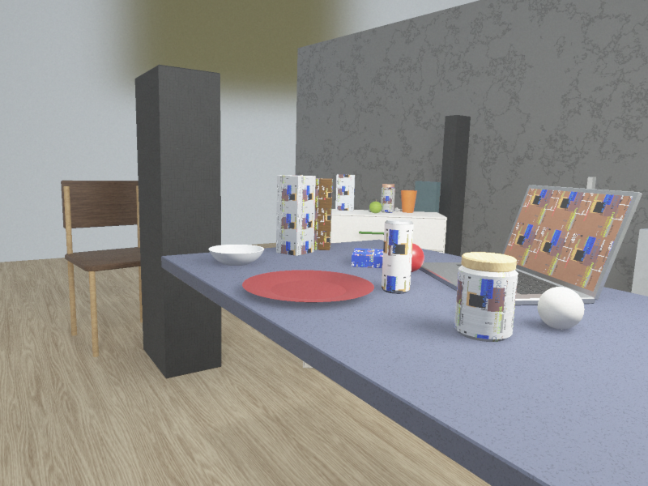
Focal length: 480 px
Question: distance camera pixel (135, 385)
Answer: ~2.07 metres

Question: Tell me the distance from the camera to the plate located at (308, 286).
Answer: ~0.91 metres

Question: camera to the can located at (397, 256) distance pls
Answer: ~0.87 metres

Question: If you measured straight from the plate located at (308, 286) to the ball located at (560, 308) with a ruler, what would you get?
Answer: ~0.43 metres

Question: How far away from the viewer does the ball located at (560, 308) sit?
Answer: ~0.68 metres

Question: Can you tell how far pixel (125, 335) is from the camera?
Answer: ~2.67 metres

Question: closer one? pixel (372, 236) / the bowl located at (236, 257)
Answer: the bowl located at (236, 257)

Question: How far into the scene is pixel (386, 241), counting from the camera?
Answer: ~0.88 metres

